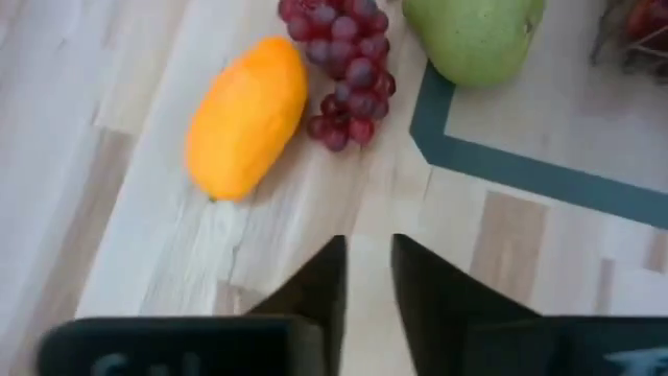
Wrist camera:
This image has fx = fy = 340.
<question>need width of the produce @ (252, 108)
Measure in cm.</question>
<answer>5.8</answer>
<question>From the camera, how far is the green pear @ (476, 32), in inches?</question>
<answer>8.1</answer>
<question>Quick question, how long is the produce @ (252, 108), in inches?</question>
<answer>4.3</answer>
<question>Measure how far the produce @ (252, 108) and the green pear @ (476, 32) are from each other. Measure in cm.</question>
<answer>14.6</answer>
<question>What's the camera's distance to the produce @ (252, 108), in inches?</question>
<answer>8.2</answer>
